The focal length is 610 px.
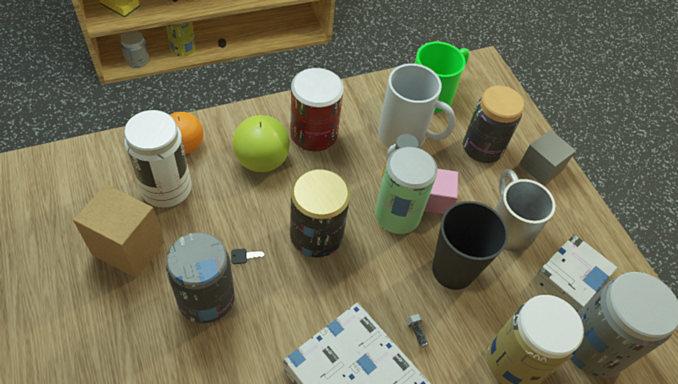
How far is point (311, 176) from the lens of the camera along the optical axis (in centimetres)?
76.5

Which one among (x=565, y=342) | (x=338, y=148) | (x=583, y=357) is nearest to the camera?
(x=565, y=342)

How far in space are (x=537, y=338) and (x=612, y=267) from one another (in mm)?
241

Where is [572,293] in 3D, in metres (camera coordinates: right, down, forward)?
(0.305, 0.132, 0.794)

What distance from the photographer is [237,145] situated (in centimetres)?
85.0

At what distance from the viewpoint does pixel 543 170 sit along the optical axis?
0.909 m

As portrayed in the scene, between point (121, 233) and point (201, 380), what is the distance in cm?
19.9

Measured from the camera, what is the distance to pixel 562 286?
2.618 ft

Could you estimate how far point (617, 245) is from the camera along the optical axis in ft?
2.874

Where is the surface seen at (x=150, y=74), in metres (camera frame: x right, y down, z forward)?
(-0.595, -0.370, 1.916)

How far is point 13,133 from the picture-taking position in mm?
1751

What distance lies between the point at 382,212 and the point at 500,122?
8.39 inches

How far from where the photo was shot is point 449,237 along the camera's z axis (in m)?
0.812

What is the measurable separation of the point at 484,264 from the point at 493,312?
102 millimetres

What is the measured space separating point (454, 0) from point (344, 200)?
1.717 meters

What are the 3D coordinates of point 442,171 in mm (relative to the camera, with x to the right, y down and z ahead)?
(148, -29, 867)

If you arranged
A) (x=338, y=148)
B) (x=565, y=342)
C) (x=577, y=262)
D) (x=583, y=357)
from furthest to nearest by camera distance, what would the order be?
(x=338, y=148), (x=577, y=262), (x=583, y=357), (x=565, y=342)

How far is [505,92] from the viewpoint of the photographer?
0.874 m

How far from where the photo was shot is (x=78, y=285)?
2.545 ft

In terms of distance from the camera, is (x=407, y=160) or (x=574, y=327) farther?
(x=407, y=160)

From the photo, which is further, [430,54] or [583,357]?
[430,54]

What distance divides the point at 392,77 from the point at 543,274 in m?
0.346

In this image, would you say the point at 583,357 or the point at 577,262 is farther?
the point at 577,262
